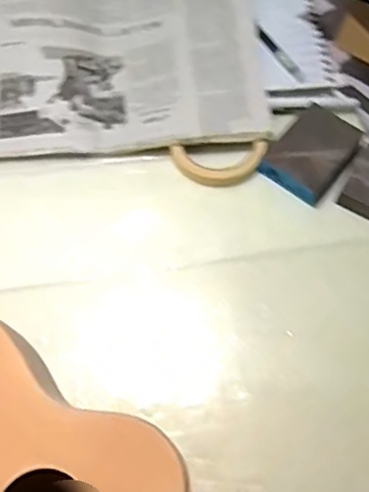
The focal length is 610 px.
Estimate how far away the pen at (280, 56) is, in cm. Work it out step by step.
Opposite edges: (256, 29), (303, 81)
Real size across the view ≈ 7.8 cm
Size in the image = √((303 − 256)² + (81 − 29)²) = 70 px
Depth = focal length × real size / size in the image = 610 × 7.8 / 70 = 68.0 cm
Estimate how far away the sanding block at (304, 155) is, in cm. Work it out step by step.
Opposite edges: (335, 114), (286, 190)
Real size across the view ≈ 9.4 cm
Size in the image = √((335 − 286)² + (190 − 114)²) = 90 px
Depth = focal length × real size / size in the image = 610 × 9.4 / 90 = 63.7 cm
